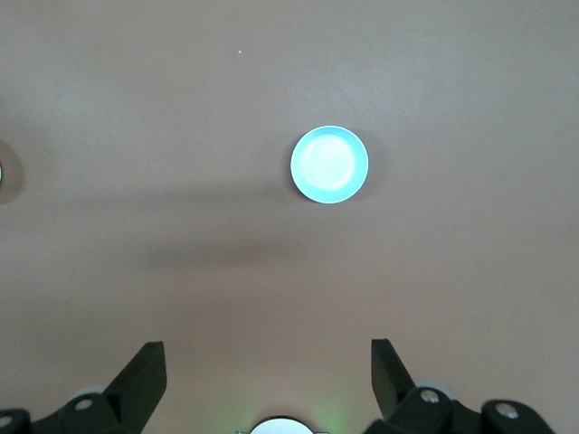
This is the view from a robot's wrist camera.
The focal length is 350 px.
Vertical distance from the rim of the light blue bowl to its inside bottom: 2 centimetres
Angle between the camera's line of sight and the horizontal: 76 degrees
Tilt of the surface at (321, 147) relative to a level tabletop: 5 degrees
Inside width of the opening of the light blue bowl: 11 centimetres
